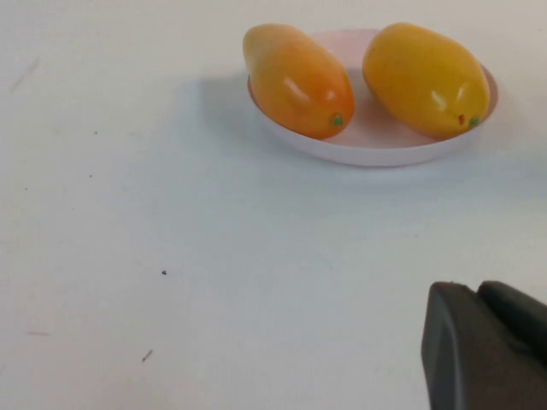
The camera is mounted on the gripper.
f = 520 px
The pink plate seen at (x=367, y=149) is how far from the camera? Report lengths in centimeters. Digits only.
33.1
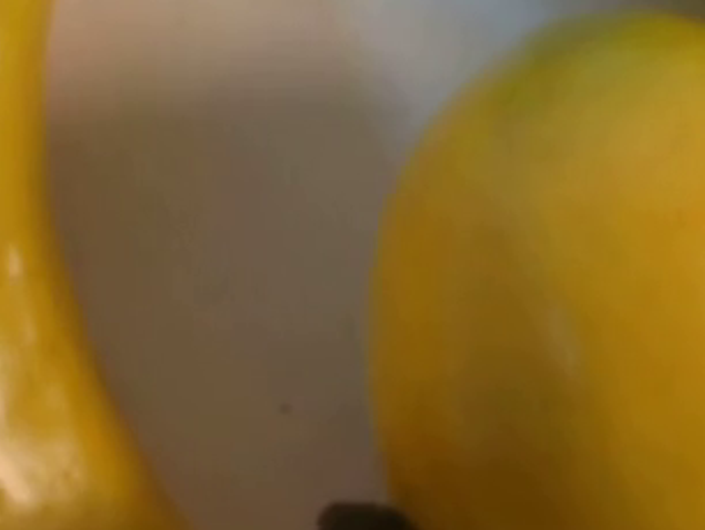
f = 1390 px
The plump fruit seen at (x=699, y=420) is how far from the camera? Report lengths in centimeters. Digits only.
9.2
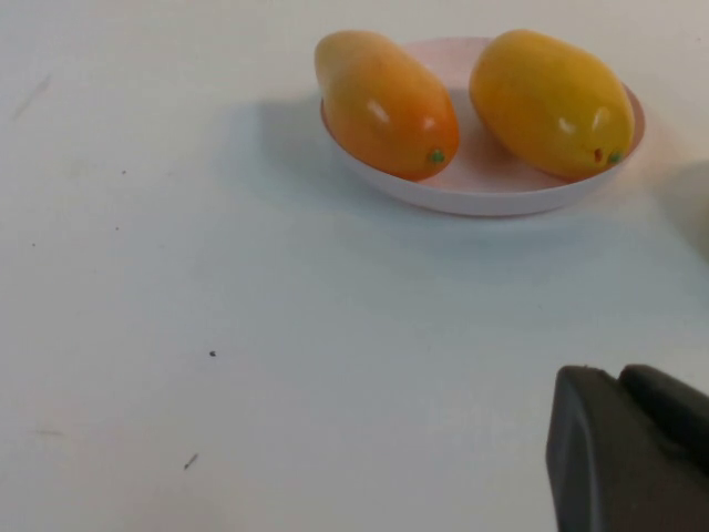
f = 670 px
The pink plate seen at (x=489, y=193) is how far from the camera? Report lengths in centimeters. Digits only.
33.4
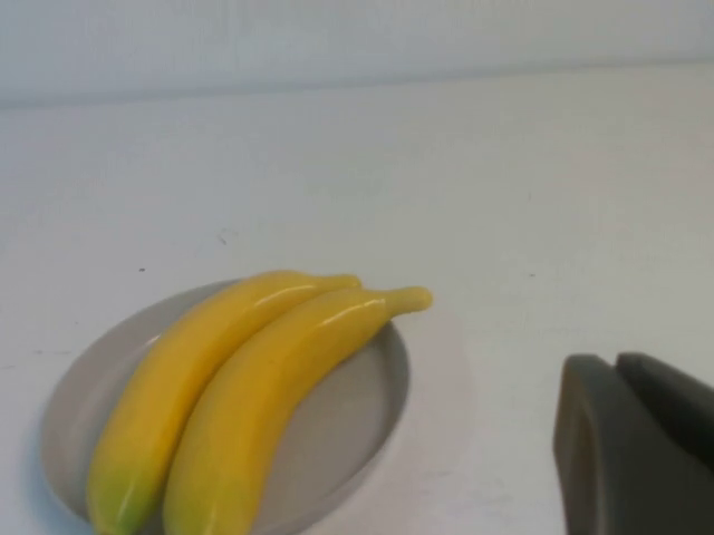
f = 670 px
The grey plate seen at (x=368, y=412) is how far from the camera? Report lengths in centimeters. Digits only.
33.3
